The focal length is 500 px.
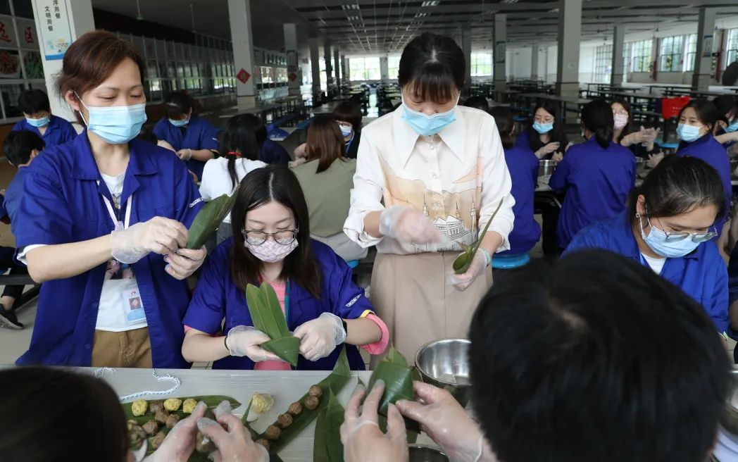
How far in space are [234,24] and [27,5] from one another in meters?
3.63

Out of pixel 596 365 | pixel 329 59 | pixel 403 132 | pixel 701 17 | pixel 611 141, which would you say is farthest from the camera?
pixel 329 59

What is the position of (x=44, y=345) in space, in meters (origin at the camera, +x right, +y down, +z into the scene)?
(-0.89, 0.31, 1.37)

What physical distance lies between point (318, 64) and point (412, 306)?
18.5 meters

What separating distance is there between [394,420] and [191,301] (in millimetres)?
940

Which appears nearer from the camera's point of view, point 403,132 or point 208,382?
point 208,382

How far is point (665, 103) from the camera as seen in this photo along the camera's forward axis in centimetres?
794

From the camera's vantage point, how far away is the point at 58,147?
1.36 m

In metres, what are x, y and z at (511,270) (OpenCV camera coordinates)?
(0.17, 0.05, 0.60)

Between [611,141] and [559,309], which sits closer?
[559,309]

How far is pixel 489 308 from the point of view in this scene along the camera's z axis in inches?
22.3

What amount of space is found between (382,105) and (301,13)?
341 cm

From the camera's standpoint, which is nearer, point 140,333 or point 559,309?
point 559,309

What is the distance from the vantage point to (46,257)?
47.4 inches

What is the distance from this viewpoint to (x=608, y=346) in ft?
1.56

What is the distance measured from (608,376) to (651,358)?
45mm

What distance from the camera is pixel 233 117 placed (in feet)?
10.9

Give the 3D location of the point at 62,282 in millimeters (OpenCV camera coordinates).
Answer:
(-814, 137, 1329)

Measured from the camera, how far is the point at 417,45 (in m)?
1.42

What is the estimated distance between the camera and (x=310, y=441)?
3.51 feet

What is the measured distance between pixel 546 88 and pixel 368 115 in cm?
588

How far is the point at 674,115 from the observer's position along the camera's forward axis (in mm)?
7801

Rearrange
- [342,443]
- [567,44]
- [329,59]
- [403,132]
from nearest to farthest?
[342,443], [403,132], [567,44], [329,59]
